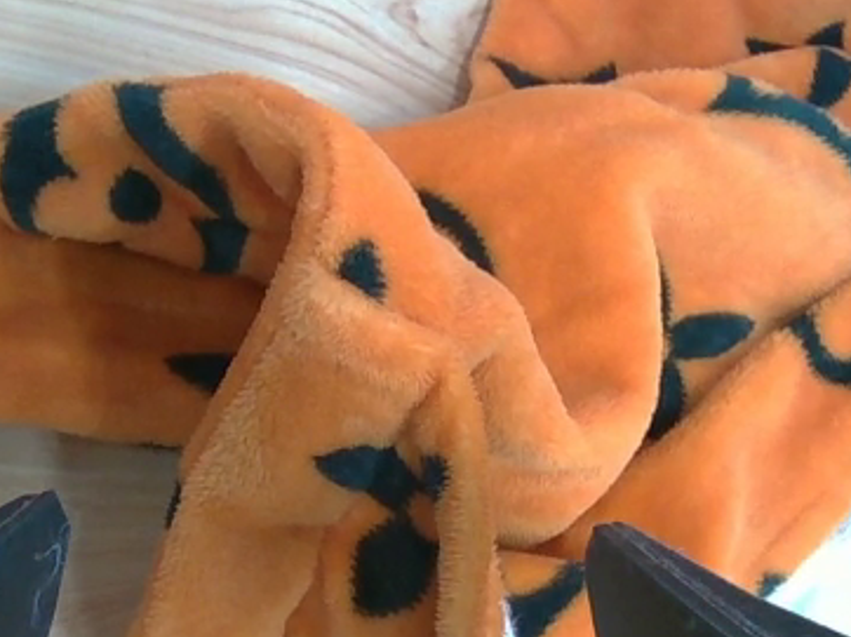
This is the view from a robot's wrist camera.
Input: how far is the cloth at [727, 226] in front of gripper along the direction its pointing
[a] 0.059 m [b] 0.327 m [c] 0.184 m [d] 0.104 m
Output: [d]
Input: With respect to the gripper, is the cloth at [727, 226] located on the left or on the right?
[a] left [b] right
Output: [b]
